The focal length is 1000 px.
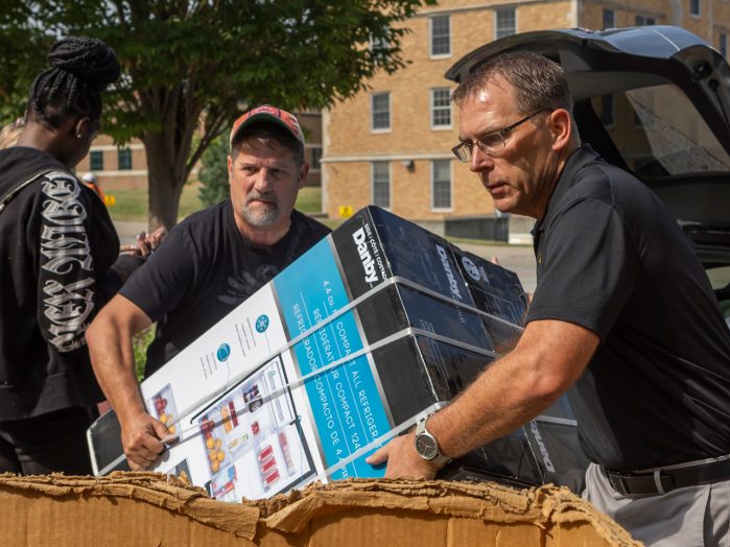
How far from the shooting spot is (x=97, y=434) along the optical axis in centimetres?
306

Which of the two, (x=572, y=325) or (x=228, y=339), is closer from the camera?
(x=572, y=325)

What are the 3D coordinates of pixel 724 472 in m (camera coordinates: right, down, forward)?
(0.89, 0.49, 2.49)

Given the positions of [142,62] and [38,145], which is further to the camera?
[142,62]

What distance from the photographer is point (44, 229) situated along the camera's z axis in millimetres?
3103

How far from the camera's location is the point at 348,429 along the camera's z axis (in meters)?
2.36

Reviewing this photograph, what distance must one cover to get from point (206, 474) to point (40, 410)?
0.87 meters

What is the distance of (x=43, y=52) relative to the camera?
11.9 m

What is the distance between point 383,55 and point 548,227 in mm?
11265

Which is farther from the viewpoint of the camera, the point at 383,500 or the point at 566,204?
the point at 566,204

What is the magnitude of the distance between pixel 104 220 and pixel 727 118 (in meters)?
2.07

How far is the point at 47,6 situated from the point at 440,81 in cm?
3647

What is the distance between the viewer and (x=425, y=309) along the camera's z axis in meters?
2.49

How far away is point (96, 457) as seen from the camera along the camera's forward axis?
3043 mm

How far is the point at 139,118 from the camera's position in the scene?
12275 mm

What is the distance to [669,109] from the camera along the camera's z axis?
3.65 metres

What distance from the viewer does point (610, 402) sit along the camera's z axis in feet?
8.04

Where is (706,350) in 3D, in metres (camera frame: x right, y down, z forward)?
(0.82, 0.18, 2.41)

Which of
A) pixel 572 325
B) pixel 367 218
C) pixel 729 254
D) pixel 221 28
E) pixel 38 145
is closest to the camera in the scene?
pixel 572 325

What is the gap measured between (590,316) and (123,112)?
10915mm

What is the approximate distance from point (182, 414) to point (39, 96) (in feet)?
4.06

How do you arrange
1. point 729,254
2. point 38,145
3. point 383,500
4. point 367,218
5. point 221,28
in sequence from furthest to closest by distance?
1. point 221,28
2. point 729,254
3. point 38,145
4. point 367,218
5. point 383,500

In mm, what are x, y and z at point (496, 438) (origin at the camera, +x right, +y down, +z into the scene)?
(291, 366, 2225)
